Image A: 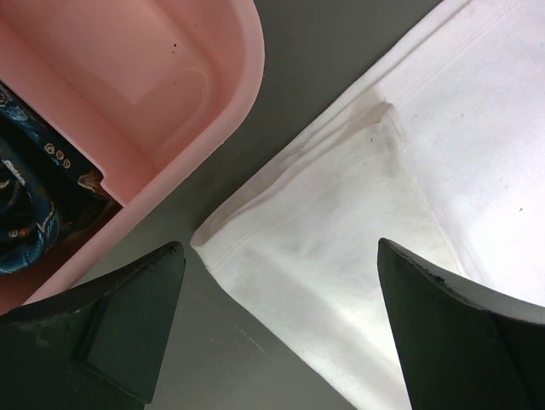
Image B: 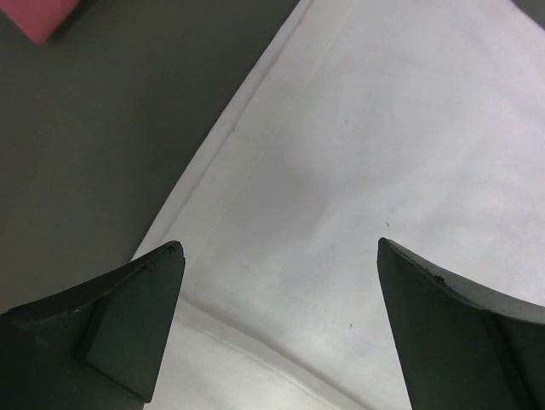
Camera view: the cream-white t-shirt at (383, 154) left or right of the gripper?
Right.

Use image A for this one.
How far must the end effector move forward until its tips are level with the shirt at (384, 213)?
0.038 m or so.

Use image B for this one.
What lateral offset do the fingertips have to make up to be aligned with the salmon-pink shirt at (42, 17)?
Maybe 0.101 m to the left.

